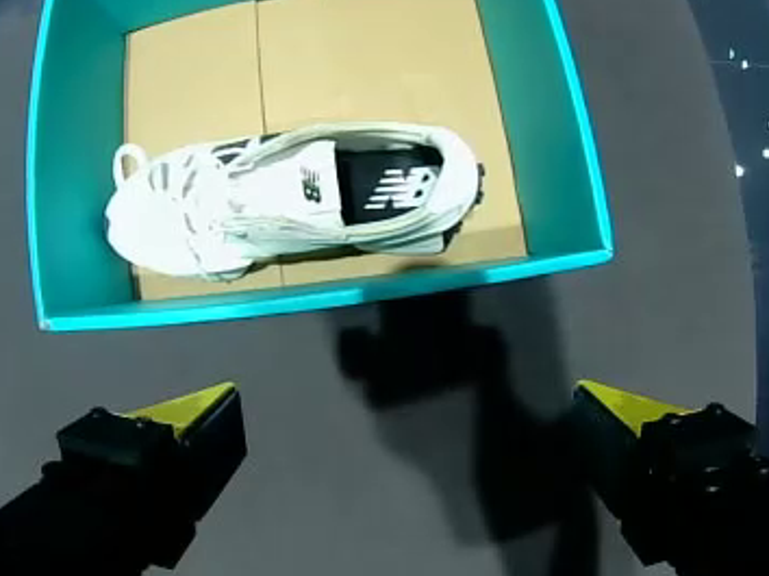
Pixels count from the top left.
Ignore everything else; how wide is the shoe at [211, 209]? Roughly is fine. 8 cm.
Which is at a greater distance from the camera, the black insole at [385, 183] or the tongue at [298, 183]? The black insole.
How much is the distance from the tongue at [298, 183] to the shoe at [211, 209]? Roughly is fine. 7 cm.
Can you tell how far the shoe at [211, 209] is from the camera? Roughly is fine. 29 cm.
